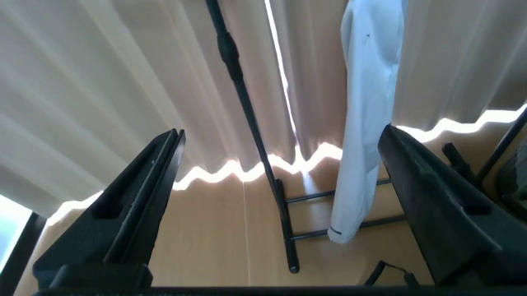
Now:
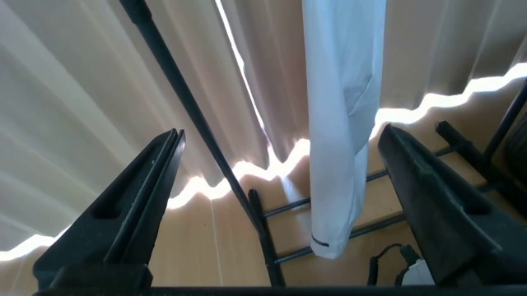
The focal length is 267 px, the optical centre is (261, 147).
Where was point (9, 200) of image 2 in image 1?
[94, 164]
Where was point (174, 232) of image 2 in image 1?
[211, 204]
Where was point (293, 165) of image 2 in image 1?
[314, 164]
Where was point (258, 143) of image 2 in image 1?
[288, 142]
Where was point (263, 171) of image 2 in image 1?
[289, 165]
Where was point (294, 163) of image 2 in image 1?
[315, 162]
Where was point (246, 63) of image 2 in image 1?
[290, 84]
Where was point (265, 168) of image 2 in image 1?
[291, 163]
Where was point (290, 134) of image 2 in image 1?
[315, 138]
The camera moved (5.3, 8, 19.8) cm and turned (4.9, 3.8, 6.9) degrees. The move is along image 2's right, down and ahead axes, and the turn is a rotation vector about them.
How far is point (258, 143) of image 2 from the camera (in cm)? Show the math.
In image 1: (288, 142)
Lens distortion: small
Corrected for the turn = (288, 142) rotated by (-4.9, -3.8, -6.9) degrees = (271, 163)
Parallax in y = 163 − 143 = 20 px
Pixels from centre = 163 − 147 = 16 px
Depth = (focal length × move down − pixels from centre × move ahead) ÷ parallax = (267 × 8 − 16 × 19.8) ÷ 20 = (2136 − 316.8) ÷ 20 = 1819.2 ÷ 20 = 91.0 cm
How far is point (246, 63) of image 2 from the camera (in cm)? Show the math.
In image 1: (290, 84)
Lens distortion: small
Corrected for the turn = (290, 84) rotated by (-4.9, -3.8, -6.9) degrees = (266, 106)
Parallax in y = 106 − 63 = 43 px
Pixels from centre = 106 − 147 = -41 px
Depth = (focal length × move down − pixels from centre × move ahead) ÷ parallax = (267 × 8 − (-41) × 19.8) ÷ 43 = (2136 − (-811.8)) ÷ 43 = 2947.8 ÷ 43 = 68.6 cm
